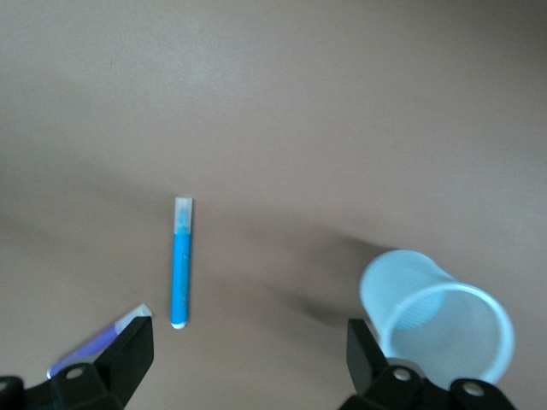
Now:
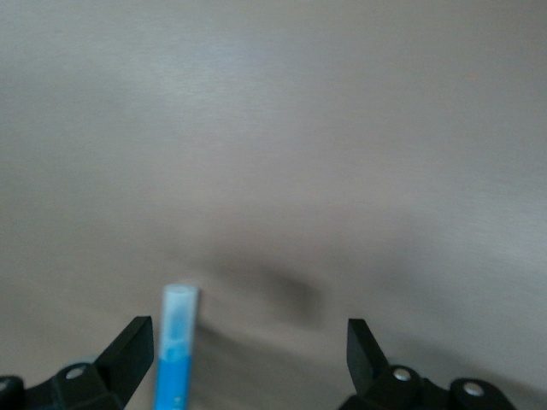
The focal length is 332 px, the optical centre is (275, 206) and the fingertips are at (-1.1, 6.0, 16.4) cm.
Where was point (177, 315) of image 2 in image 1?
[181, 211]
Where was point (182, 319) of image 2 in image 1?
[185, 213]
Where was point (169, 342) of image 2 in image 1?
[178, 225]
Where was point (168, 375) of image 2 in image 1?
[179, 243]
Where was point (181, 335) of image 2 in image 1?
[185, 221]
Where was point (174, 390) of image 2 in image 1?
[182, 251]
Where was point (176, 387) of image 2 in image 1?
[183, 249]
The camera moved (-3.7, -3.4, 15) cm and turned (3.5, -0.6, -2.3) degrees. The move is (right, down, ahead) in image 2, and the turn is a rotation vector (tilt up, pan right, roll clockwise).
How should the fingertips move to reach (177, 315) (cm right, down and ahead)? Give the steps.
Match in image 1: (181, 211)
Lens distortion: small
With the camera's turn undone = (181, 211) rotated by (-3.5, 0.6, 2.3) degrees = (184, 228)
Disparity in y = 228 − 315 = -87 px
Pixels from centre = 228 − 206 = 22 px
Depth = (focal length × move down − pixels from centre × move ahead) / disparity = (332 × (-3.4) − 22 × 15) / (-87) = (-1128.8 − 330) / (-87) = -1458.8 / (-87) = 16.8 cm
Right of the camera = (x − centre x) × depth / focal length = (177 − 275) × 16.8 / 332 = -5.0 cm
Down from the camera = (y − centre y) × depth / focal length = (315 − 206) × 16.8 / 332 = 5.5 cm
From the fingertips = (right, down, depth) − fingertips = (-5.0, 5.5, 16.8) − (-1.1, 6.0, 16.4) = (-3.9, -0.5, 0.4) cm
If I closed now, would that point be between the fingertips? maybe
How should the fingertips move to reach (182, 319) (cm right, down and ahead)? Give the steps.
Match in image 1: (185, 213)
Lens distortion: small
With the camera's turn undone = (185, 213) rotated by (-3.5, 0.6, 2.3) degrees = (188, 230)
Disparity in y = 230 − 319 = -89 px
Pixels from centre = 230 − 206 = 24 px
Depth = (focal length × move down − pixels from centre × move ahead) / disparity = (332 × (-3.4) − 24 × 15) / (-89) = (-1128.8 − 360) / (-89) = -1488.8 / (-89) = 16.7 cm
Right of the camera = (x − centre x) × depth / focal length = (182 − 275) × 16.7 / 332 = -4.7 cm
Down from the camera = (y − centre y) × depth / focal length = (319 − 206) × 16.7 / 332 = 5.7 cm
From the fingertips = (right, down, depth) − fingertips = (-4.7, 5.7, 16.7) − (-1.1, 6.0, 16.4) = (-3.6, -0.3, 0.3) cm
If I closed now, would that point be between the fingertips? maybe
